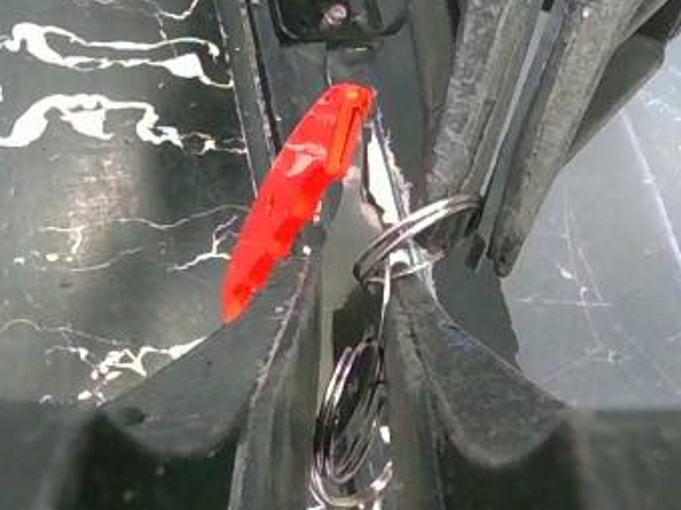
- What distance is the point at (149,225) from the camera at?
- Around 14.8in
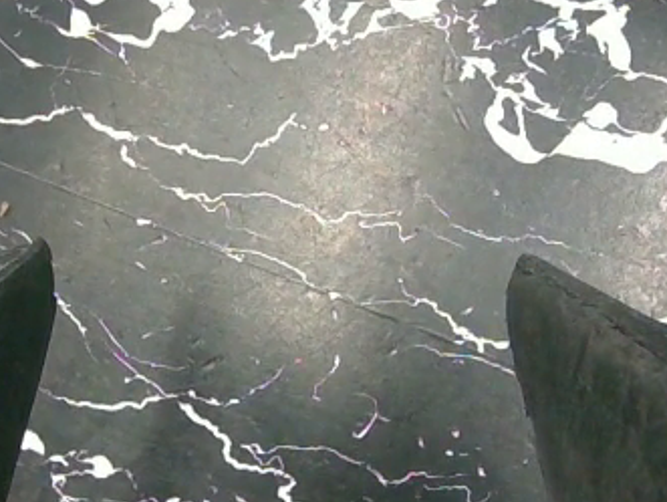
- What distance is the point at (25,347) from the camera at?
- Around 5.3in
